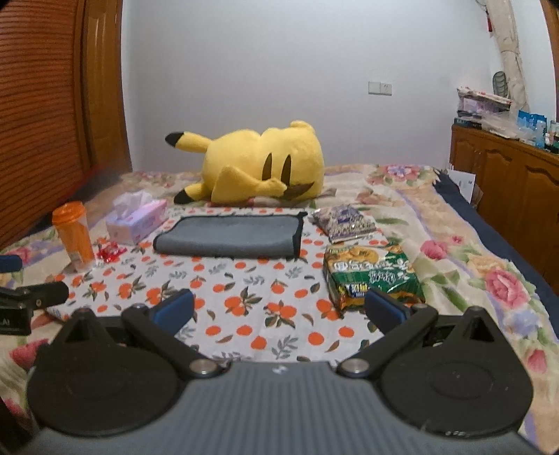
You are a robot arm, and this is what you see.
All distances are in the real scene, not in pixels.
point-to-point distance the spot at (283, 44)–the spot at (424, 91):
41 inches
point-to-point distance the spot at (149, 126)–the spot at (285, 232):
71 inches
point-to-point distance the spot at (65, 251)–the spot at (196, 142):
20 inches
